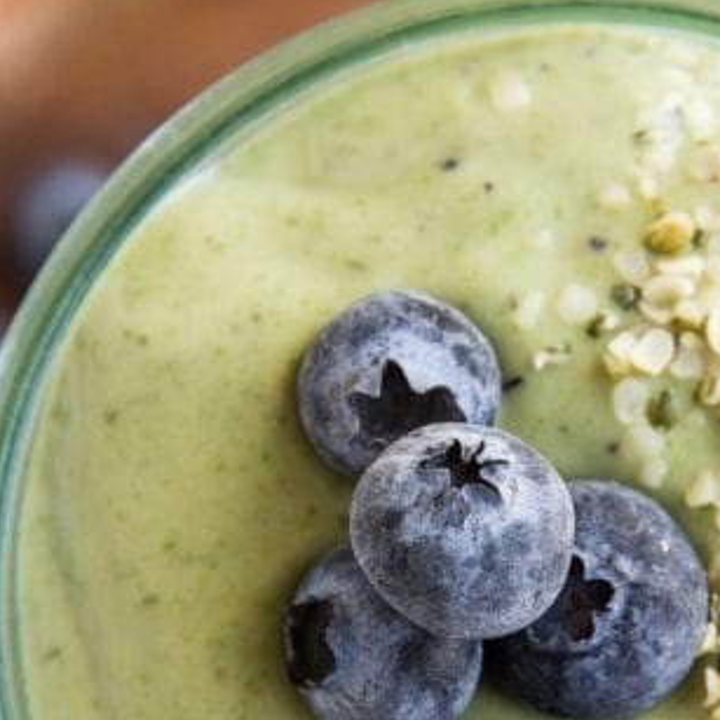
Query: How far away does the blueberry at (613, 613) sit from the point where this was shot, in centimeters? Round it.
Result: 28 cm
